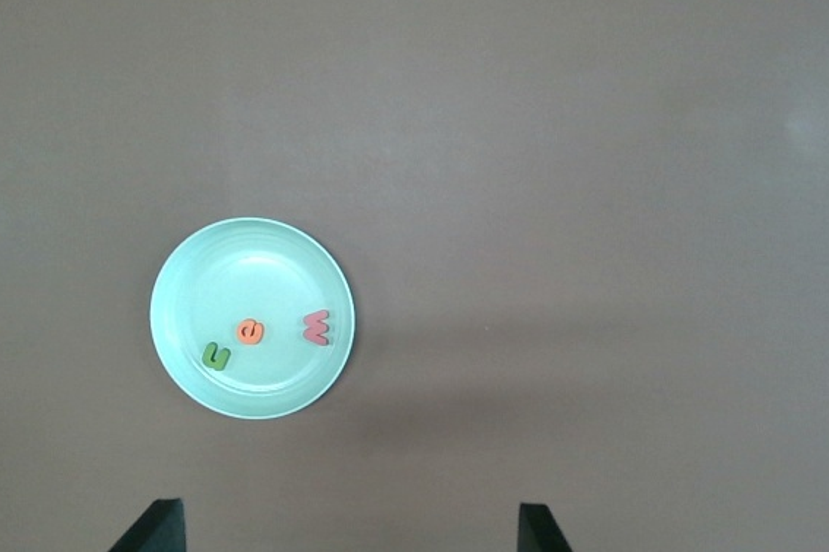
**Question:** How far forward of the tool tip is the green plate at 253,270, along the tool axis in inches?
**Answer:** Something like 16.1 inches.

**Question:** left/right + up/down from the tool axis to the green plate at 253,270
Report lengths in inches.
**Answer:** Slide 4.9 inches left and 2.0 inches up.

